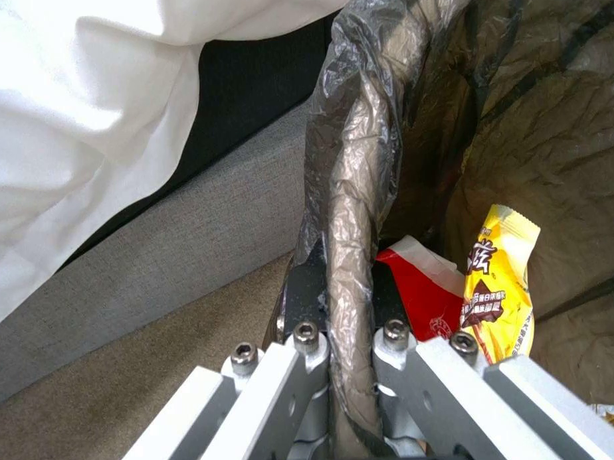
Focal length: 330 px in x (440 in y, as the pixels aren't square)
What's the z-distance of point column 544, row 85 from the camera? Answer: 0.170 metres from the camera.
Which has the lower depth value, point column 369, row 427 or point column 226, row 239? Answer: It looks like point column 369, row 427 is nearer.
How far away does point column 183, row 234 sit from the point where this was shot? Answer: About 0.454 metres from the camera.
How far off is point column 117, row 10 from whoever took this picture? Answer: The camera is 0.195 metres from point column 117, row 10.
Which is closer to the camera if you compare point column 351, row 184 and point column 492, row 180? Answer: Point column 351, row 184 sits closer.
Determine the distance from point column 117, row 10 to point column 351, row 184. Answer: Roughly 0.179 metres in a straight line.
